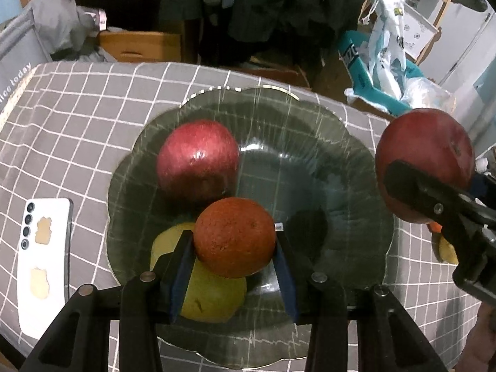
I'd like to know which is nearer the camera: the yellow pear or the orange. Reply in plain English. In the comparison between the yellow pear and the orange, the closer to the camera is the orange.
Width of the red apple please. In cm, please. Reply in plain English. The red apple has a width of 6.5 cm.
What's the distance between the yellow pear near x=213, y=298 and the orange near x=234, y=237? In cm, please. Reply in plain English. Between the yellow pear and the orange, the distance is 5.5 cm.
